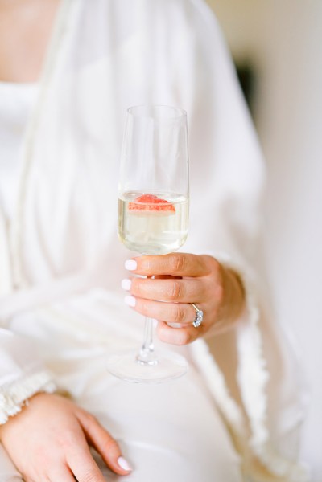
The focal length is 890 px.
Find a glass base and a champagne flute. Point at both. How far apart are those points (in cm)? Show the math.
Glass base: pixel (146, 369), depth ≈ 74.3 cm
Champagne flute: pixel (154, 216), depth ≈ 67.0 cm
Offset across the image ≈ 12.6 cm
Depth offset = 74.3 − 67.0 = 7.3 cm
Total distance = √(offset across the image² + depth offset²) = √(12.6² + 7.3²) = 14.6 cm
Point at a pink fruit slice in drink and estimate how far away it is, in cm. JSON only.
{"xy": [151, 206], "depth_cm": 66.8}
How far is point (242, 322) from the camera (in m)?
0.886
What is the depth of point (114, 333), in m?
0.886
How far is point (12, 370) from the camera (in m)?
0.731
